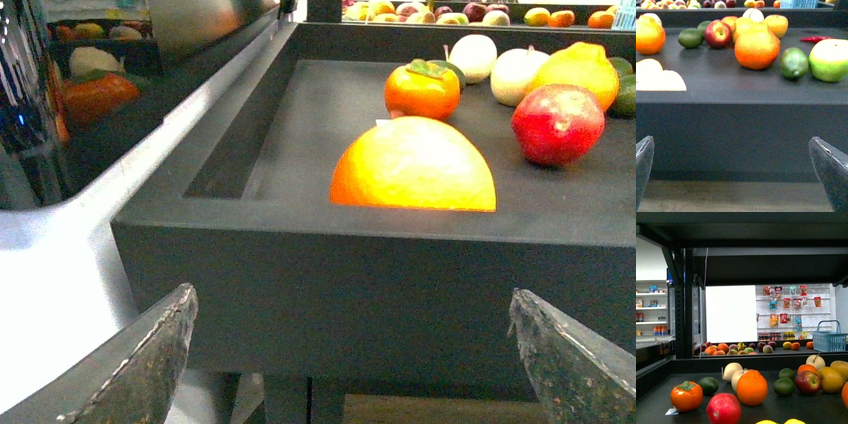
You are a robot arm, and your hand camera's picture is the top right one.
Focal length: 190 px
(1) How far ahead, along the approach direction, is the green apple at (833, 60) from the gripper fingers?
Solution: 248 millimetres.
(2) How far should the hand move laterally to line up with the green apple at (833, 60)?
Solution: Right: 200 millimetres.
